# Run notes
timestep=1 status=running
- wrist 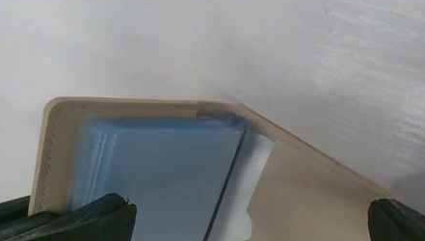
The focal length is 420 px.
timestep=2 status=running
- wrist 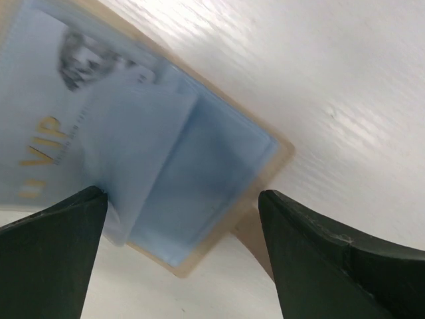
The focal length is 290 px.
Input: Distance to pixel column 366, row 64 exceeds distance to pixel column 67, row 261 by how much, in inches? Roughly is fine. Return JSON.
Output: {"result_in": 2}
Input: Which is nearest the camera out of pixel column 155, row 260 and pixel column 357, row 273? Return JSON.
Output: {"result": "pixel column 357, row 273"}
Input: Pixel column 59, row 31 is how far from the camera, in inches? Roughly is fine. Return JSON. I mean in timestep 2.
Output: {"result_in": 4}
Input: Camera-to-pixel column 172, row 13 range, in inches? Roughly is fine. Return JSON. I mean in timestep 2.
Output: {"result_in": 5}
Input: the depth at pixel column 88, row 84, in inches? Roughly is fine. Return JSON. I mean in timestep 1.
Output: {"result_in": 10}
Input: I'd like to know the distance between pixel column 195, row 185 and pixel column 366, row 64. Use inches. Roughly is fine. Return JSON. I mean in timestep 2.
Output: {"result_in": 4}
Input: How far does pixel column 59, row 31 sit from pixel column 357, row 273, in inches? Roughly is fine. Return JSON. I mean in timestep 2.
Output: {"result_in": 5}
